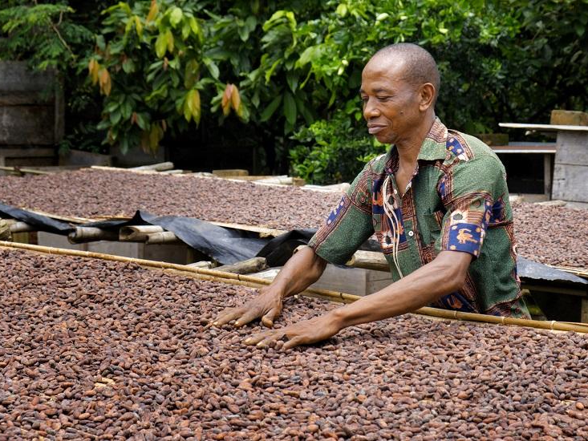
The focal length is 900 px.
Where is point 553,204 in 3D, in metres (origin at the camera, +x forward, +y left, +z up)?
(5.36, -1.55, 0.09)

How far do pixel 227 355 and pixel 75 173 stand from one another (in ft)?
15.1

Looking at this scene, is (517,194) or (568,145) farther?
(517,194)

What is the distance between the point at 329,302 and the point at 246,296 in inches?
10.1

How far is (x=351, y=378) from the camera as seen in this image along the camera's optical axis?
209 cm

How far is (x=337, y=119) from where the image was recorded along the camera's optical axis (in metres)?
7.25

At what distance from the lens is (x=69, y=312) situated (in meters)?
2.70

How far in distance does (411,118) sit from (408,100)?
0.17ft

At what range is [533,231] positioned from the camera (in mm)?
4437

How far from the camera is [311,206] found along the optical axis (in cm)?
516

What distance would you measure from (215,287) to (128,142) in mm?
5624

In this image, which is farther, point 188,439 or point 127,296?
point 127,296

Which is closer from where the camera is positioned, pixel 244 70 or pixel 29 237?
pixel 29 237

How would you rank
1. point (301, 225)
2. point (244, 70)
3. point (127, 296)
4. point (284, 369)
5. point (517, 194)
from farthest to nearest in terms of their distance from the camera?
1. point (244, 70)
2. point (517, 194)
3. point (301, 225)
4. point (127, 296)
5. point (284, 369)

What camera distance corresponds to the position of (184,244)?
433cm

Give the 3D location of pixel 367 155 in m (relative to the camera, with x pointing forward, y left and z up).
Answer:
(6.78, -0.56, 0.49)

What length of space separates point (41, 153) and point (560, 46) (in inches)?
193

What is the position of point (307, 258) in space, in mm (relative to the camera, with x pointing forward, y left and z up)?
(2713, -41, -115)

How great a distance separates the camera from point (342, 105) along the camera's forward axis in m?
7.54

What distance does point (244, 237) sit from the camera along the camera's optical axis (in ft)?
14.6

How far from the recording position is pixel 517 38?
8034 millimetres

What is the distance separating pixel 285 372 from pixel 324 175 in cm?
520

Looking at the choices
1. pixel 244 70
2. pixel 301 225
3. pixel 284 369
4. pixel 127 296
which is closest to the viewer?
pixel 284 369
